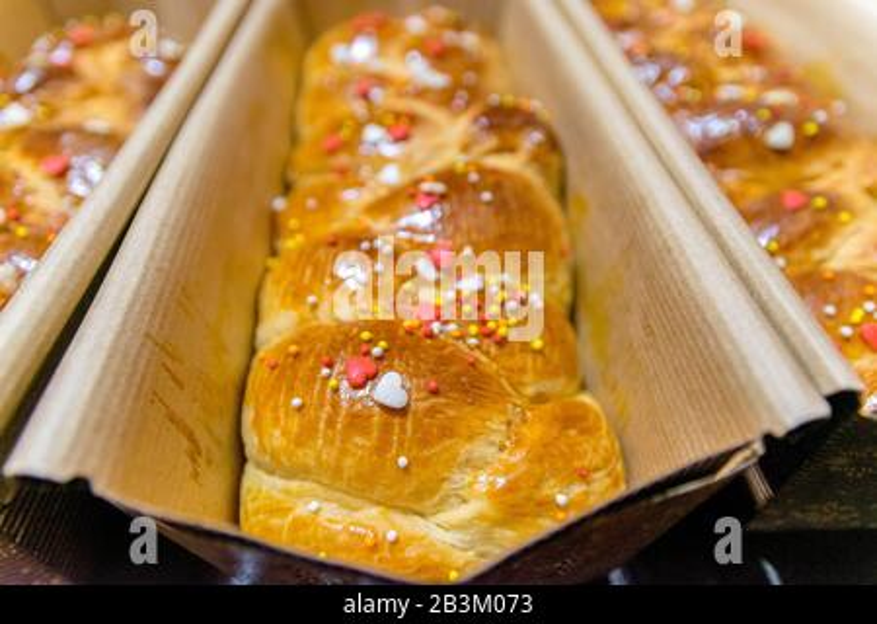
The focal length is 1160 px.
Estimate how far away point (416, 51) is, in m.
0.492
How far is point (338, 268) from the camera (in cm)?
39.4
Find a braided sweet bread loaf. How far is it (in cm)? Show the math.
Position in the image: (423, 379)
Endpoints: (412, 16), (423, 578)
Apparent size = √((423 − 412)² + (578 − 16)²) = 562 px
Real size ≈ 18.0 cm
Depth = focal length × real size / apparent size = 1160 × 18.0 / 562 = 37.2 cm
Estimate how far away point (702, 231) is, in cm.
35.0
